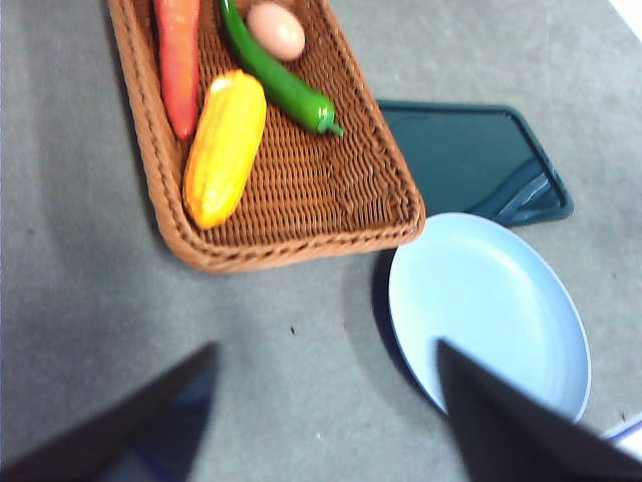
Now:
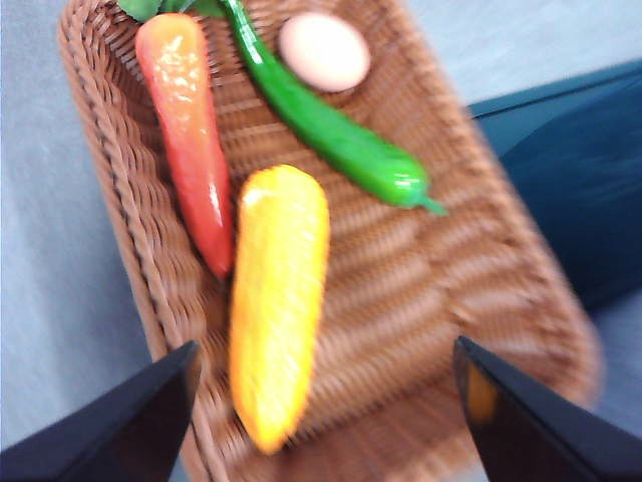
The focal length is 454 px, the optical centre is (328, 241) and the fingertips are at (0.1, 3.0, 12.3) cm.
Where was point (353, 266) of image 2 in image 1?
[278, 163]
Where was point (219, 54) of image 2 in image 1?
[203, 19]
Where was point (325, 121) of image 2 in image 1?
[272, 67]
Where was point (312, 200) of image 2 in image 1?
[259, 95]
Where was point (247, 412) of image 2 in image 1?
[196, 196]
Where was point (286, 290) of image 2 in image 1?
[234, 132]
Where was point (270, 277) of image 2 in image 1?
[224, 124]
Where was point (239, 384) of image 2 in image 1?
[193, 179]
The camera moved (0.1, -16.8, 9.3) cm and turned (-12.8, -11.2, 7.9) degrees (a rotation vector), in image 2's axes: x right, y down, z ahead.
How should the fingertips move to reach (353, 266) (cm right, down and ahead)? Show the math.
Same point in image 1: (278, 163)
Lens distortion: small
With the camera's turn undone = (278, 163) rotated by (12.8, 11.2, -7.9) degrees = (349, 55)
Disparity in y = 55 - 266 = -211 px
Pixels from centre = 55 - 241 = -186 px
Depth = (focal length × move down - pixels from centre × move ahead) / disparity = (454 × (-16.8) - (-186) × 9.3) / (-211) = (-7627.2 - (-1729.8)) / (-211) = -5897.4 / (-211) = 27.9 cm
Right of the camera = (x - centre x) × depth / focal length = (353 - 328) × 27.9 / 454 = 1.5 cm
Down from the camera = (y - centre y) × depth / focal length = (266 - 241) × 27.9 / 454 = 1.5 cm
Offset = (right, down, depth) - fingertips = (1.5, 1.5, 27.9) - (0.1, 3.0, 12.3) = (1.4, -1.5, 15.6) cm
If I closed now, would that point be between the fingertips? no
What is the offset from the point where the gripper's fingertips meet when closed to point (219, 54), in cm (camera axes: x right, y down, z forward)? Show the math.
Same point in image 1: (203, 19)
Lens distortion: small
With the camera's turn undone = (203, 19) rotated by (12.8, 11.2, -7.9) degrees = (245, -94)
Disparity in y = -94 - 54 = -148 px
Pixels from centre = -94 - 241 = -335 px
Depth = (focal length × move down - pixels from centre × move ahead) / disparity = (454 × (-16.8) - (-335) × 9.3) / (-148) = (-7627.2 - (-3115.5)) / (-148) = -4511.7 / (-148) = 30.5 cm
Right of the camera = (x - centre x) × depth / focal length = (219 - 328) × 30.5 / 454 = -7.3 cm
Down from the camera = (y - centre y) × depth / focal length = (54 - 241) × 30.5 / 454 = -12.6 cm
Offset = (right, down, depth) - fingertips = (-7.3, -12.6, 30.5) - (0.1, 3.0, 12.3) = (-7.4, -15.6, 18.2) cm
If I closed now, would that point be between the fingertips? no
